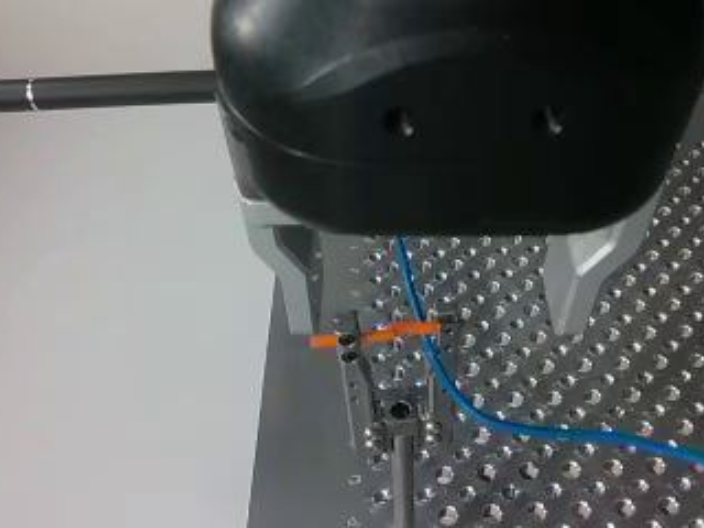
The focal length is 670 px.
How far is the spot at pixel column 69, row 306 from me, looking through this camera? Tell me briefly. Close to 17.5 inches.
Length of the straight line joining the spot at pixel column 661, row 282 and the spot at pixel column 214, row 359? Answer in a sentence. It comes to 10.7 inches.
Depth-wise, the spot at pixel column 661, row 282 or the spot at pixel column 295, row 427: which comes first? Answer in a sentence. The spot at pixel column 295, row 427 is closer to the camera.
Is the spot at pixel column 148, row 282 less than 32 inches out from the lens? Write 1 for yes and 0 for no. 1
